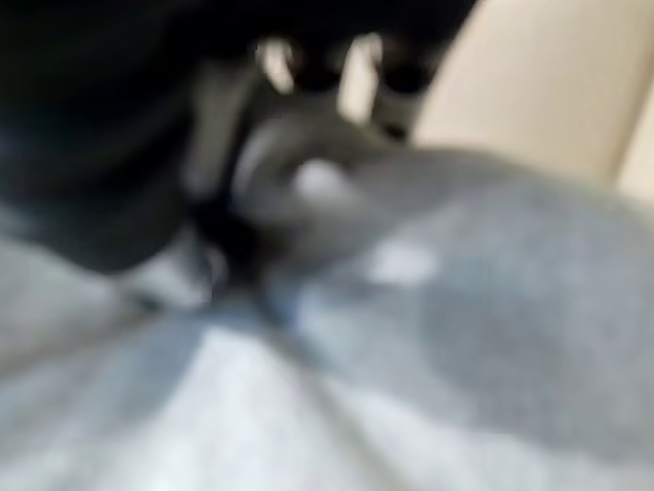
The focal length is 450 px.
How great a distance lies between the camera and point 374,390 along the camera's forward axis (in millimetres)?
83

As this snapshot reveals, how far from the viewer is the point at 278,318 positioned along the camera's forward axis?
91 mm

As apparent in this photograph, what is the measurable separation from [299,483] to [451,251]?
0.172 ft

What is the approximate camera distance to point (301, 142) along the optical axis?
0.107 meters

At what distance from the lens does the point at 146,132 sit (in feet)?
0.203

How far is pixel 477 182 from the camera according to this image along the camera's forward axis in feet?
0.335

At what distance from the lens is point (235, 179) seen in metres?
0.101

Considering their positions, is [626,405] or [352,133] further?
[352,133]

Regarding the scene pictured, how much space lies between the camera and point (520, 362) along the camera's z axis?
8.4 centimetres

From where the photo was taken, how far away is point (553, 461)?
0.250ft

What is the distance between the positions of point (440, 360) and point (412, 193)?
0.036 meters

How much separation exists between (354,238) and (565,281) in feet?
0.133

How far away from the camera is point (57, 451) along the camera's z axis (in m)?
0.075

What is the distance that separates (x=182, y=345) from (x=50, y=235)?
0.035 metres

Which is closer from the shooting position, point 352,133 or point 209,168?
point 209,168

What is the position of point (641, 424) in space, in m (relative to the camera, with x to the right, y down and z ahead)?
(0.051, 0.029, 0.079)

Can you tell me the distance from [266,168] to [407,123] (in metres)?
0.044

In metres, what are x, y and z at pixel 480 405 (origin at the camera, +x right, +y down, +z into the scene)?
(0.026, 0.028, 0.081)

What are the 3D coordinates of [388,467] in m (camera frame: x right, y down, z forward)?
(0.010, 0.037, 0.076)

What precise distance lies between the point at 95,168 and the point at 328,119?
0.064 meters

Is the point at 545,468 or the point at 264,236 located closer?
the point at 545,468
